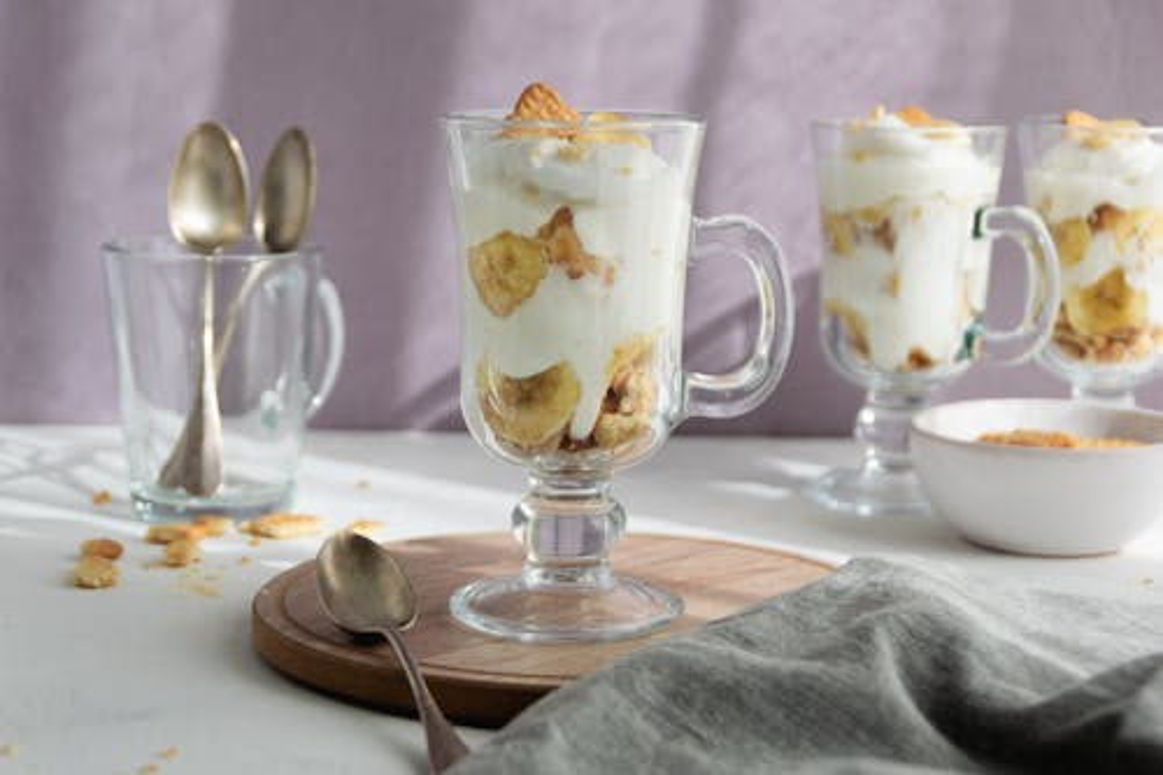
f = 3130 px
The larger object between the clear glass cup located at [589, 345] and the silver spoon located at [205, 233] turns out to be the clear glass cup.
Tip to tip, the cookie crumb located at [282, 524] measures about 1 in.
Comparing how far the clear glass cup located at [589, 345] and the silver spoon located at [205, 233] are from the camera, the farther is the silver spoon.
